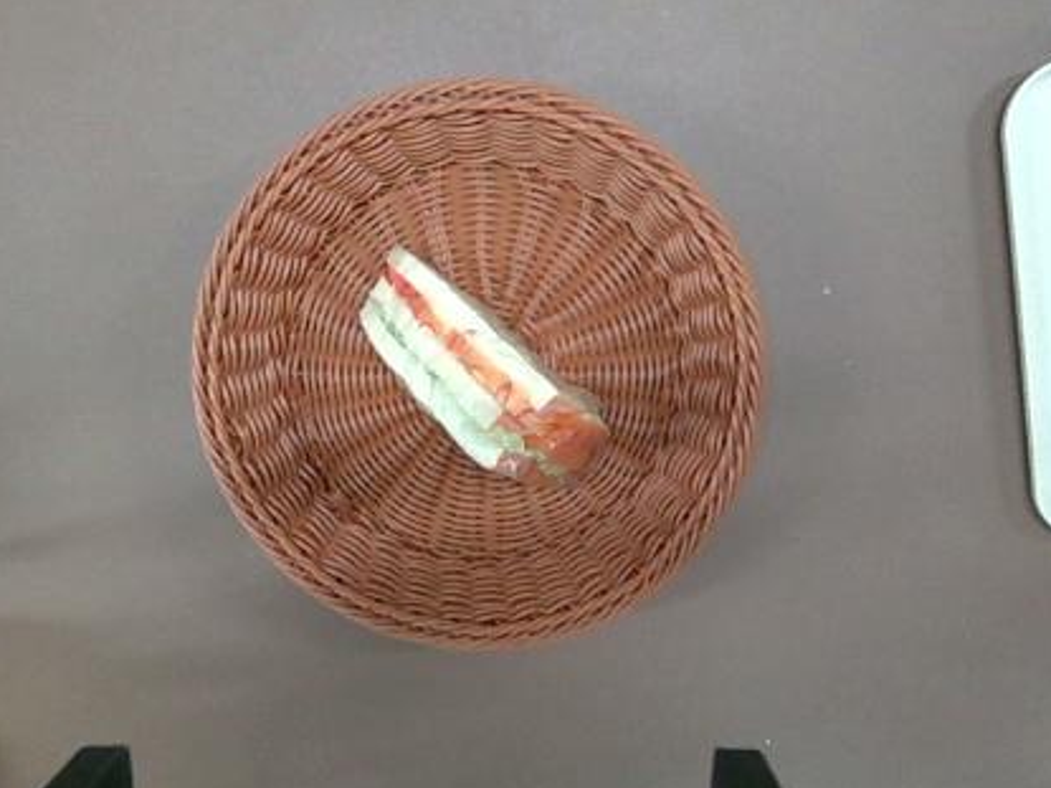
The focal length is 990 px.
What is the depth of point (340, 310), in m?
0.54
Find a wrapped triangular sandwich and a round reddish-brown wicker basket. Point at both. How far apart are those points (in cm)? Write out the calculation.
Wrapped triangular sandwich: pixel (477, 366), depth ≈ 45.0 cm
Round reddish-brown wicker basket: pixel (272, 464), depth ≈ 53.9 cm
Gap in the image plane ≈ 12.4 cm
Depth gap = 53.9 − 45.0 = 8.9 cm
Straight-line distance = √(gap in the image plane² + depth gap²) = √(12.4² + 8.9²) = 15.3 cm
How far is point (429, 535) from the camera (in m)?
0.57
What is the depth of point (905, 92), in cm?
52.0
